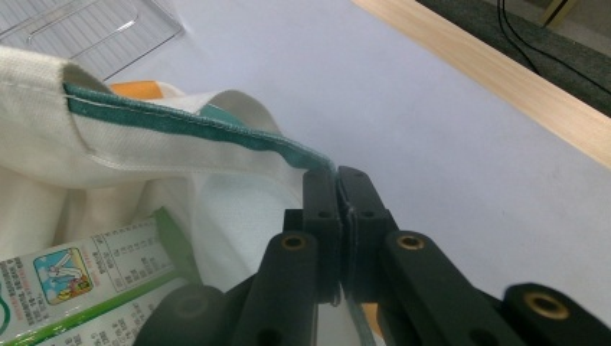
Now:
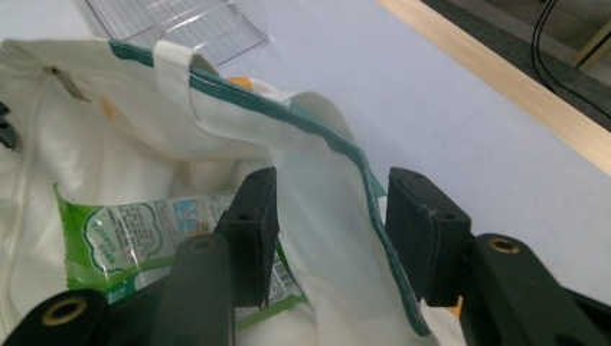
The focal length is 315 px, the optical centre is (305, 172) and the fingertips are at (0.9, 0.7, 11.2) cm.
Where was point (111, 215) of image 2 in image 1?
out of view
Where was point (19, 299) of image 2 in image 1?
out of view
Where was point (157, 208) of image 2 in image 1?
[6, 271]
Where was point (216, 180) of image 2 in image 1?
[121, 210]
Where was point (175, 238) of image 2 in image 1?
[32, 309]
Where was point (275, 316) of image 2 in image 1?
out of view
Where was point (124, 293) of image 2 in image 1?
out of view
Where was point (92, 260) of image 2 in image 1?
out of view
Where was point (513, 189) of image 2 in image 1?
[473, 177]
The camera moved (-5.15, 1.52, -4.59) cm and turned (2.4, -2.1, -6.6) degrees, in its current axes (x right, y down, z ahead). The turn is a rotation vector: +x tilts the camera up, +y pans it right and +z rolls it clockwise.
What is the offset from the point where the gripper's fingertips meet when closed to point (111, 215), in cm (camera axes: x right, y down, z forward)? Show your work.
In image 1: out of view, so can't triangulate
Depth by eye ≈ 18.8 cm
Right of the camera = (x - centre x) × depth / focal length = (111 - 305) × 18.8 / 315 = -11.6 cm
Down from the camera = (y - centre y) × depth / focal length = (215 - 172) × 18.8 / 315 = 2.6 cm
Offset = (right, down, depth) - fingertips = (-11.6, 2.6, 18.8) - (0.9, 0.7, 11.2) = (-12.5, 1.9, 7.6) cm
Is that point where the fingertips would close? no
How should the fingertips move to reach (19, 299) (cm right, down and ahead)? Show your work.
In image 1: out of view, so can't triangulate
Depth by eye ≈ 20.2 cm
Right of the camera ≈ -18.5 cm
Down from the camera ≈ 8.2 cm
Offset = (right, down, depth) - fingertips = (-18.5, 8.2, 20.2) - (0.9, 0.7, 11.2) = (-19.4, 7.5, 9.0) cm
Is that point where the fingertips would close? no
